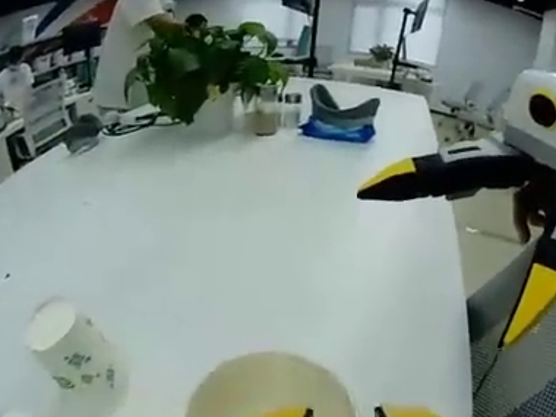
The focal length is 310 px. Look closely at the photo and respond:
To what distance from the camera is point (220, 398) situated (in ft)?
0.382

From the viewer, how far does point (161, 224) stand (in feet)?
1.375

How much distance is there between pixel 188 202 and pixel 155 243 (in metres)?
0.104

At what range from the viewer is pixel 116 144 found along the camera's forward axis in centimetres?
78.5

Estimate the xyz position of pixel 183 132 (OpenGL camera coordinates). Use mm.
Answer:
(-264, 213, -812)

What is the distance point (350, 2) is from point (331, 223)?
574.7 centimetres

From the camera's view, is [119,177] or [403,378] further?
[119,177]

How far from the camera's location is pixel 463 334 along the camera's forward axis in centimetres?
24.1

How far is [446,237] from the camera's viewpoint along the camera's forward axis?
15.06 inches

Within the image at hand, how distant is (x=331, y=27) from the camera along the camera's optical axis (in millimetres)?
4861

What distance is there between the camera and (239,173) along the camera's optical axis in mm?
553

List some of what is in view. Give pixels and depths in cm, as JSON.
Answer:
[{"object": "potted plant", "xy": [209, 66], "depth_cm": 62.2}]

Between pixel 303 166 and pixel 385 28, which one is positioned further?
pixel 385 28

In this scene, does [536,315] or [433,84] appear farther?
[433,84]

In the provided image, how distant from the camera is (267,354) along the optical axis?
129 millimetres

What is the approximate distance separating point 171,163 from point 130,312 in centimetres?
39.4

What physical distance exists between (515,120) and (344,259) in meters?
0.237

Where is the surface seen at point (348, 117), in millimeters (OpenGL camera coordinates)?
(156, 215, -688)
